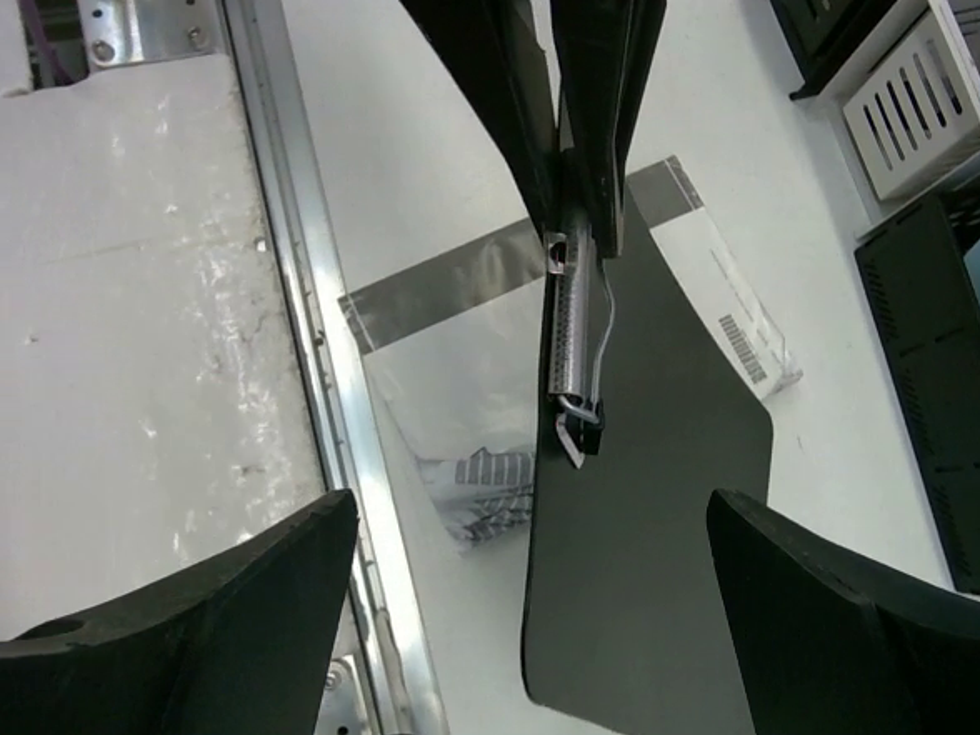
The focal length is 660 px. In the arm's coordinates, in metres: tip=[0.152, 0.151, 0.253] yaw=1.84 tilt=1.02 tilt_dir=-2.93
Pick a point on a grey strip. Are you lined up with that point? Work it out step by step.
Grey strip: at (482, 270)
Spot straight below the gripper: (529, 507)
Offset right in the image ≈ -0.008 m
Offset up in the image ≈ 0.163 m
Image right, in the arm's axes = (cos(yaw), sin(yaw)) = (cos(1.84), sin(1.84)) = (-0.266, 0.964)
Image up, in the arm's axes = (-sin(yaw), cos(yaw)) = (-0.964, -0.266)
Move = offset right × image right + offset up × image up = -0.008 × (-0.266, 0.964) + 0.163 × (-0.964, -0.266) = (-0.155, -0.051) m
Target = tip + move = (0.152, 0.151) + (-0.155, -0.051) = (-0.003, 0.100) m
Length of the move = √((-0.155)² + (-0.051)²) = 0.163 m
Lined up (within 0.02 m)? 0.163 ≥ 0.02, so no
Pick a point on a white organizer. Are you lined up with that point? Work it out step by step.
White organizer: at (922, 120)
Spot straight below the gripper: (529, 507)
Offset right in the image ≈ 0.261 m
Offset up in the image ≈ 0.240 m
Image right, in the arm's axes = (cos(yaw), sin(yaw)) = (cos(1.84), sin(1.84)) = (-0.266, 0.964)
Image up, in the arm's axes = (-sin(yaw), cos(yaw)) = (-0.964, -0.266)
Move = offset right × image right + offset up × image up = 0.261 × (-0.266, 0.964) + 0.240 × (-0.964, -0.266) = (-0.301, 0.188) m
Target = tip + move = (0.152, 0.151) + (-0.301, 0.188) = (-0.149, 0.339) m
Length of the move = √((-0.301)² + 0.188²) = 0.355 m
Lined up (within 0.02 m)? 0.355 ≥ 0.02, so no
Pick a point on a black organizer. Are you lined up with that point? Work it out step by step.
Black organizer: at (974, 450)
Spot straight below the gripper: (529, 507)
Offset right in the image ≈ 0.293 m
Offset up in the image ≈ 0.039 m
Image right, in the arm's axes = (cos(yaw), sin(yaw)) = (cos(1.84), sin(1.84)) = (-0.266, 0.964)
Image up, in the arm's axes = (-sin(yaw), cos(yaw)) = (-0.964, -0.266)
Move = offset right × image right + offset up × image up = 0.293 × (-0.266, 0.964) + 0.039 × (-0.964, -0.266) = (-0.116, 0.272) m
Target = tip + move = (0.152, 0.151) + (-0.116, 0.272) = (0.036, 0.423) m
Length of the move = √((-0.116)² + 0.272²) = 0.296 m
Lined up (within 0.02 m)? 0.296 ≥ 0.02, so no
